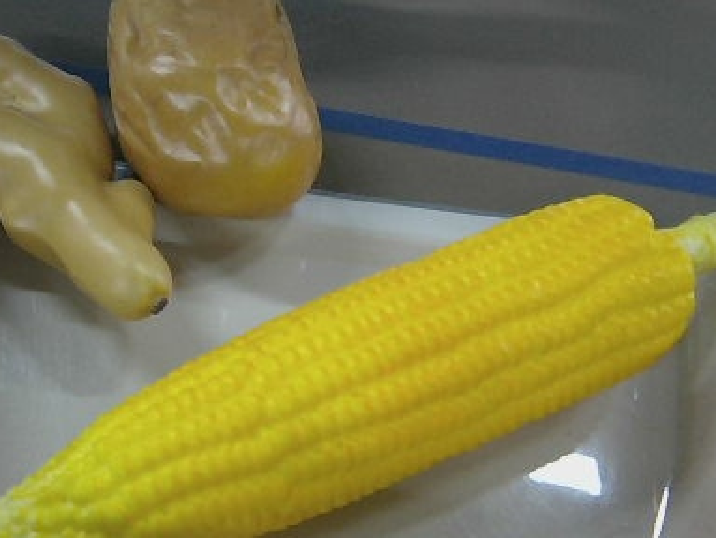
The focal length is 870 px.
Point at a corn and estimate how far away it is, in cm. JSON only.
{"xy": [456, 345], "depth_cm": 19.4}
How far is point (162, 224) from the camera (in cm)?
26.6
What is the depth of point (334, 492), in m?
0.191
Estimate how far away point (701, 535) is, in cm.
21.4
